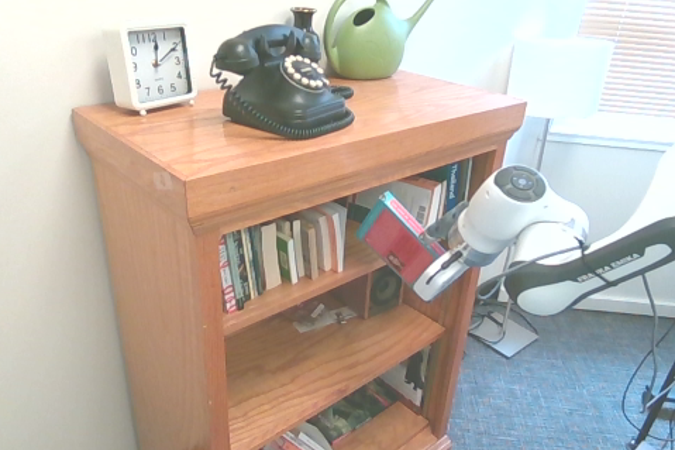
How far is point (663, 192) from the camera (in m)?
0.651
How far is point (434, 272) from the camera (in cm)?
87.9
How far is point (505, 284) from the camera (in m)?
0.802
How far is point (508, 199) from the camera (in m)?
0.772
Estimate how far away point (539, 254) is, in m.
0.772
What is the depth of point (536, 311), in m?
0.780
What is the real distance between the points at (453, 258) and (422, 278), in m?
0.059
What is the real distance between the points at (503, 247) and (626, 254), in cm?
20.7
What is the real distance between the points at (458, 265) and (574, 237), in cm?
18.2
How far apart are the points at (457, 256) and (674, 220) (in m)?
0.318
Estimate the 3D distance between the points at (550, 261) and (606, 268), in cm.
7.3
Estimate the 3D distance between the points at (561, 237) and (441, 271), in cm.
18.1
